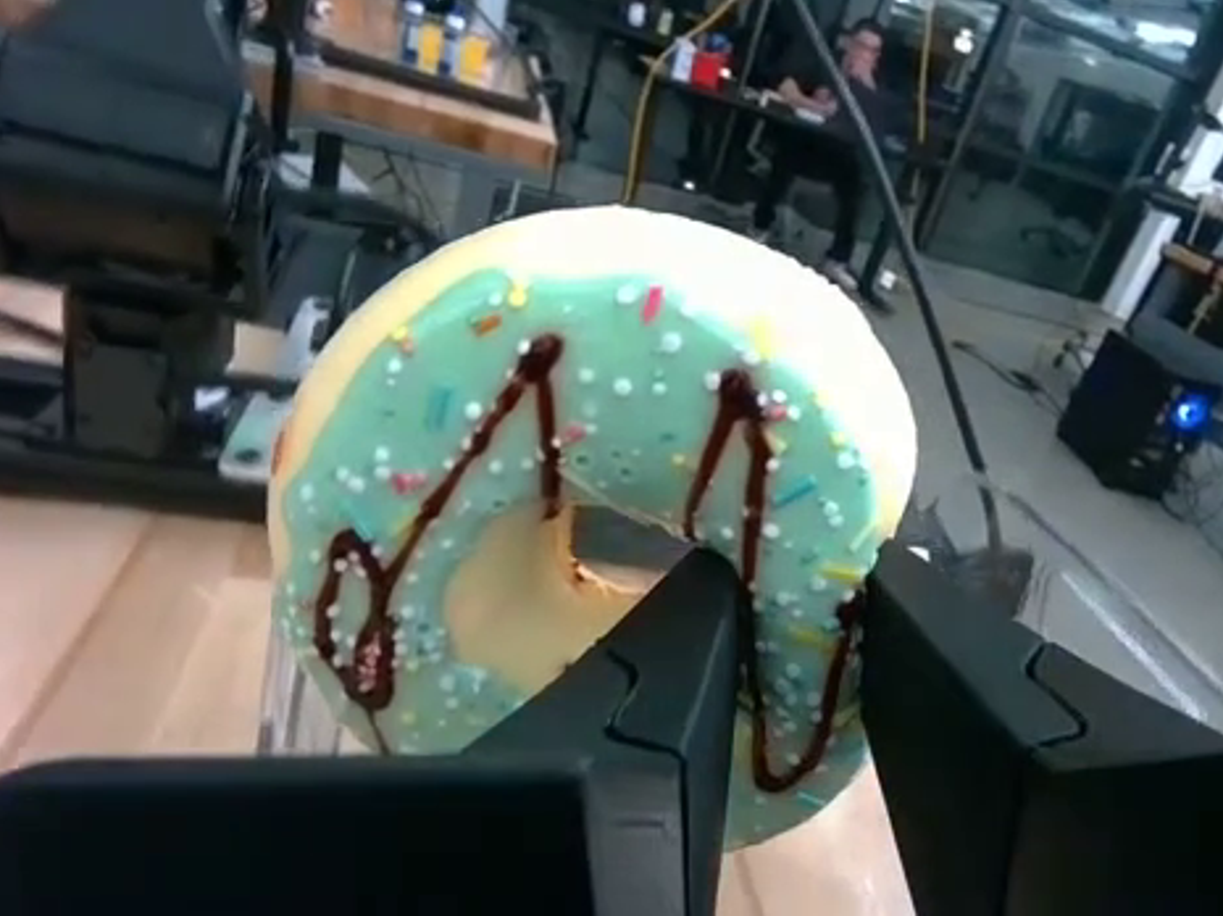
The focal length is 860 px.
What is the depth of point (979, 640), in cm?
7.5
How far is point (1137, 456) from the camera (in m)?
3.074
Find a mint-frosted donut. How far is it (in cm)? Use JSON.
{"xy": [608, 359], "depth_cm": 8.8}
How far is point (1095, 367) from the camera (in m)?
3.293
